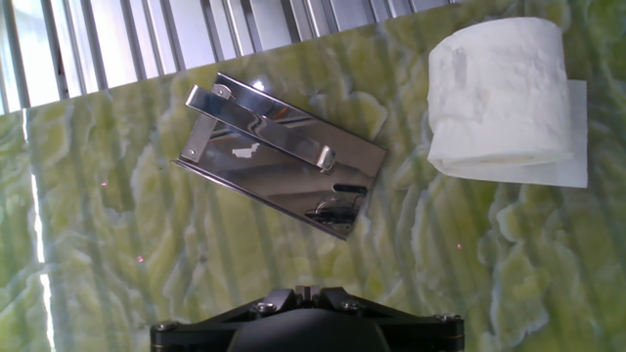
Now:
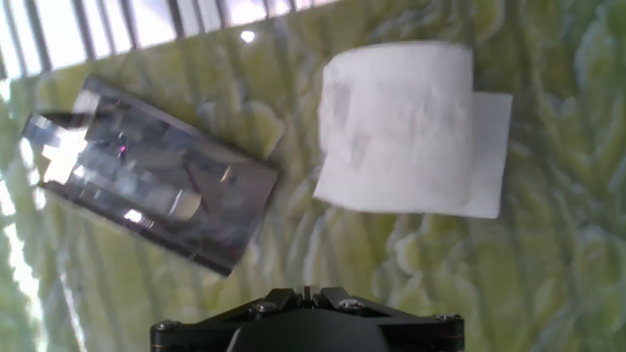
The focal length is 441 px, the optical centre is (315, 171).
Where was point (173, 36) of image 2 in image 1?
[291, 40]
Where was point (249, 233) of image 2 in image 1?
[359, 206]
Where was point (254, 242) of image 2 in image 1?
[364, 215]
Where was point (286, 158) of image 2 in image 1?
[390, 139]
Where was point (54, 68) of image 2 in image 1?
[187, 69]
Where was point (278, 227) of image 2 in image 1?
[385, 200]
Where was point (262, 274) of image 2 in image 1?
[373, 243]
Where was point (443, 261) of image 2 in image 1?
[541, 229]
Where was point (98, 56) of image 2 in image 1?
[226, 59]
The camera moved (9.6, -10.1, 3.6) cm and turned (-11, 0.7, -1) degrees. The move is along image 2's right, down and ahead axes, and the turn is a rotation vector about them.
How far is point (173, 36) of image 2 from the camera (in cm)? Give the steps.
Same point in image 1: (291, 40)
Lens distortion: small
With the camera's turn undone = (291, 40) rotated by (11, -0.7, 1) degrees = (287, -60)
Disparity in x = 287 − 173 = 114 px
Pixels from centre = 287 − 315 = -28 px
Depth = (focal length × move right − pixels from centre × move ahead) / disparity = (441 × 9.6 − (-28) × 3.6) / 114 = (4233.6 − (-100.8)) / 114 = 4334.4 / 114 = 38.0 cm
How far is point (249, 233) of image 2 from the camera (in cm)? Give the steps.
Same point in image 1: (359, 206)
Lens distortion: small
With the camera's turn undone = (359, 206) rotated by (11, -0.7, 1) degrees = (354, 122)
Disparity in y = 122 − 233 = -111 px
Pixels from centre = 122 − 171 = -49 px
Depth = (focal length × move down − pixels from centre × move ahead) / disparity = (441 × (-10.1) − (-49) × 3.6) / (-111) = (-4454.1 − (-176.4)) / (-111) = -4277.7 / (-111) = 38.5 cm
